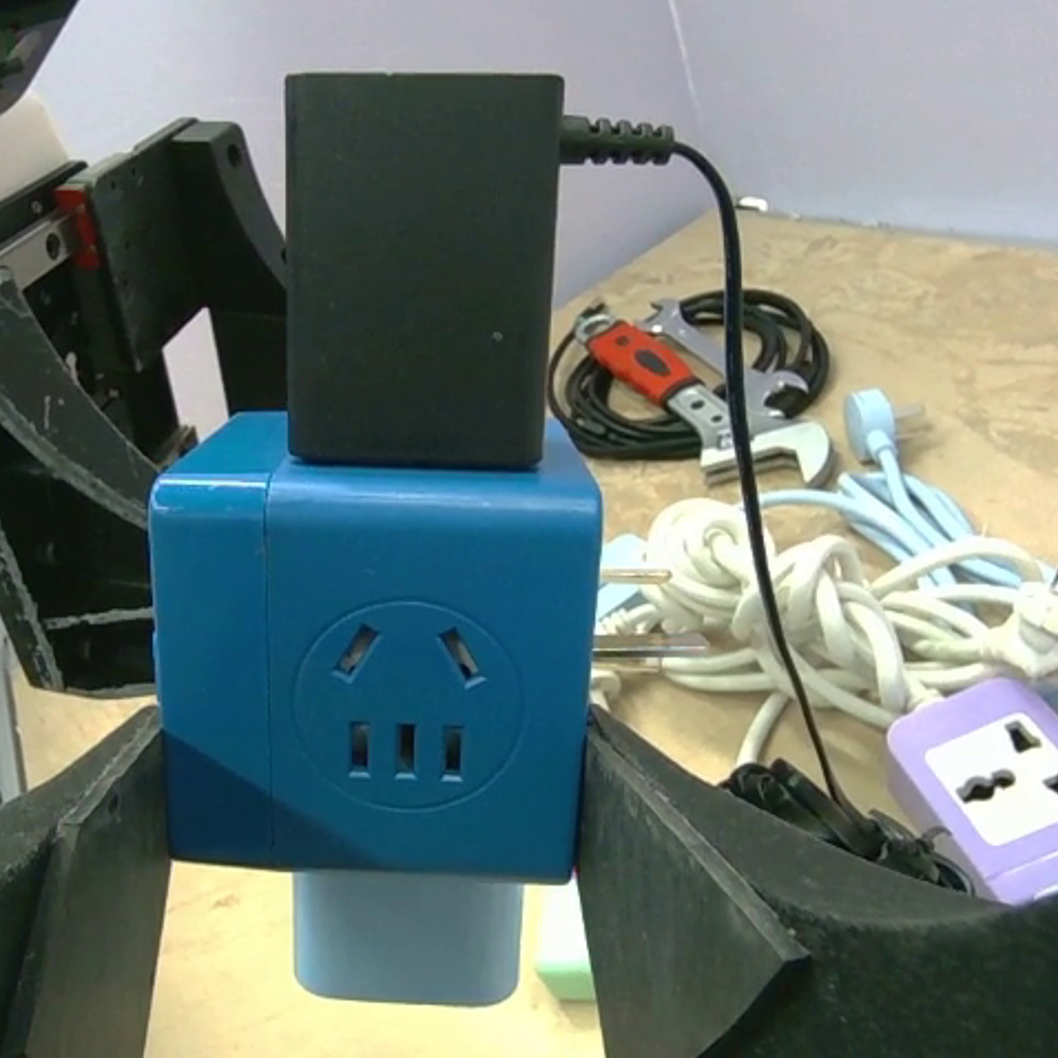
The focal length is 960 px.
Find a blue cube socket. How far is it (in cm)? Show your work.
Pixel: (372, 592)
Endpoints: (159, 638), (588, 655)
Size in the image = √((588 − 159)² + (655 − 638)²) = 429 px
Real size ≈ 5.5 cm
Distance = focal length × real size ÷ size in the image = 960 × 5.5 ÷ 429 = 12.3 cm
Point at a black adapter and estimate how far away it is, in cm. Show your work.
Pixel: (419, 149)
Endpoints: (424, 74), (424, 465)
Size in the image = 465 − 74 = 391 px
Real size ≈ 4.9 cm
Distance = focal length × real size ÷ size in the image = 960 × 4.9 ÷ 391 = 12.0 cm
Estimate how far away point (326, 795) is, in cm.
12.7
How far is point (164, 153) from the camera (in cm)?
25.0
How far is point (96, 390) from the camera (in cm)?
25.0
